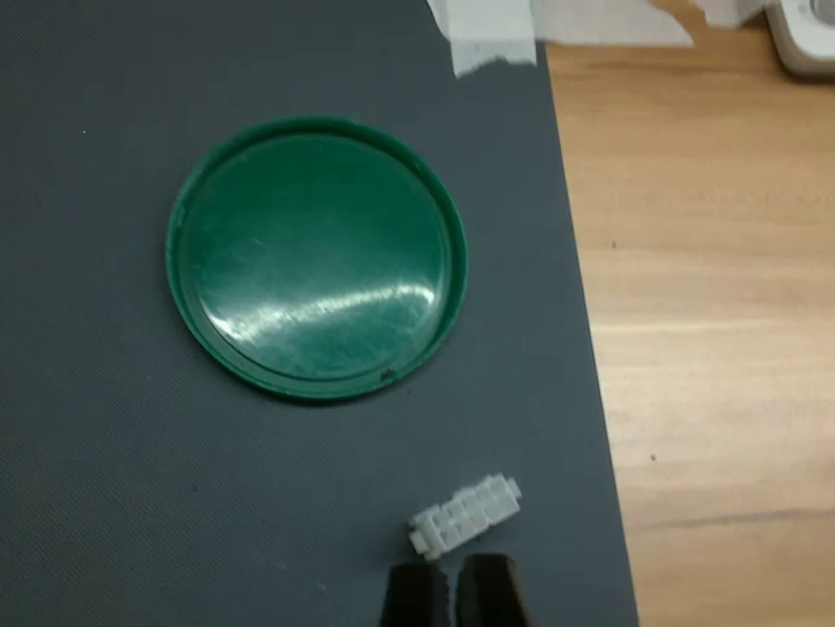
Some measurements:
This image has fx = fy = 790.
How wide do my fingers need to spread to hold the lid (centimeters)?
8.7 cm
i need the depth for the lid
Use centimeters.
23.3 cm
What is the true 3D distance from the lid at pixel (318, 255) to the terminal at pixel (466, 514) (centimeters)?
8.7 cm
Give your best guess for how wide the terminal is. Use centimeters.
1.1 cm
